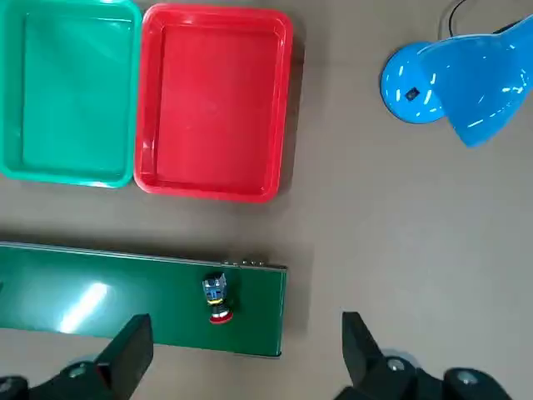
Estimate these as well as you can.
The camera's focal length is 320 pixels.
gripper lateral delta to the blue lamp:
186 millimetres right
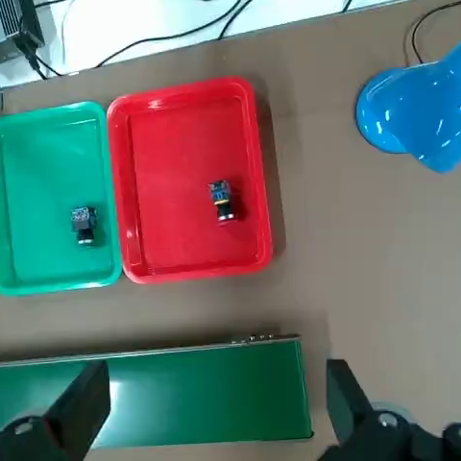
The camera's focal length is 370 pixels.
gripper lateral delta to the blue lamp:
167 millimetres right
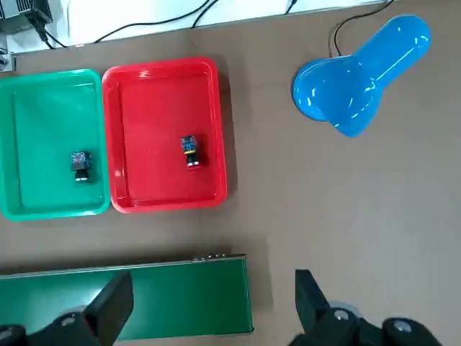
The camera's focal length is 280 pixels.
gripper lateral delta to the blue lamp:
135 millimetres right
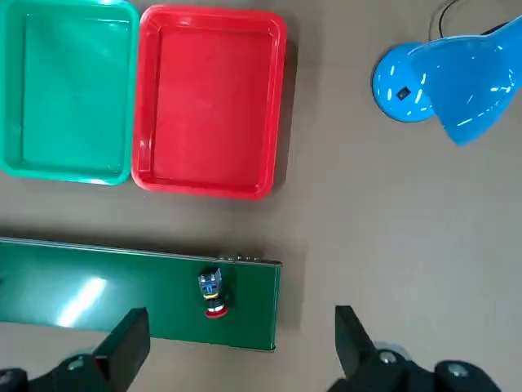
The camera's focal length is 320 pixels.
gripper lateral delta to the blue lamp:
185 millimetres right
